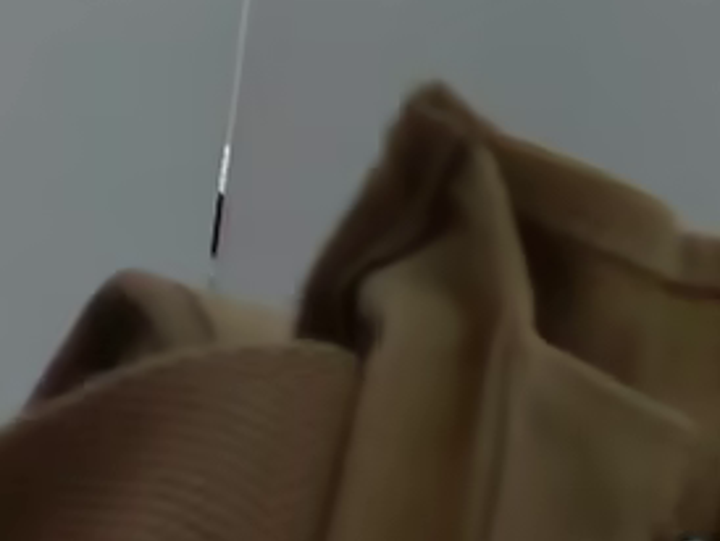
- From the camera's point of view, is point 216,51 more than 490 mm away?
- yes
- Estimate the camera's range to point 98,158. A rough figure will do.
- Around 885 mm.
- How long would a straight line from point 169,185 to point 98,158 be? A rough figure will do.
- Estimated: 48 mm.
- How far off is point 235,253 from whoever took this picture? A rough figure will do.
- Somewhere near 899 mm.
